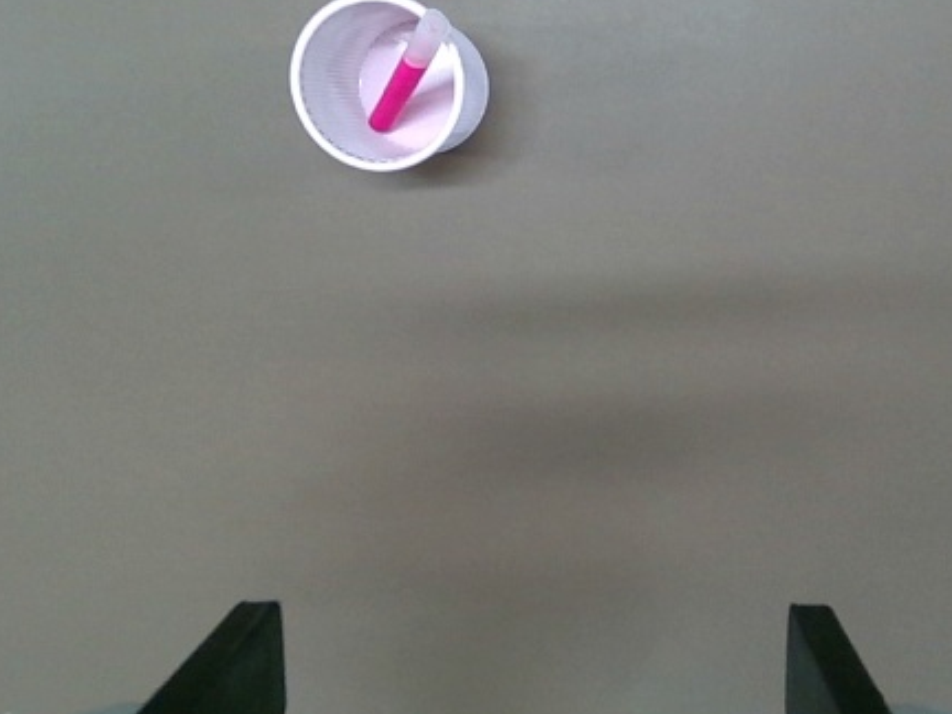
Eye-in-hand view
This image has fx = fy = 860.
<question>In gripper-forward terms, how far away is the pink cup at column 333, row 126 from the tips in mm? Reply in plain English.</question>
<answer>The approach-axis offset between the TCP and the pink cup at column 333, row 126 is 316 mm.</answer>
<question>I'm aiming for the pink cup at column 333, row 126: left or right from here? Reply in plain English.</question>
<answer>The side of the gripper that the pink cup at column 333, row 126 is on is the left.</answer>
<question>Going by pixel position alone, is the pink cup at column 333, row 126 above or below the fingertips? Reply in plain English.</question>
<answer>In the picture, the pink cup at column 333, row 126 is above the fingertips.</answer>
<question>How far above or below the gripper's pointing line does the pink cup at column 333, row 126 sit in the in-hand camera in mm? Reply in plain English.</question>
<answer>In the end effector frame, the vertical misalignment between the approach axis and the pink cup at column 333, row 126 is 129 mm up.</answer>
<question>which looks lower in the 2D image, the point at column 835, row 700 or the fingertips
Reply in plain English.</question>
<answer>The point at column 835, row 700 is lower in the 2D image.</answer>
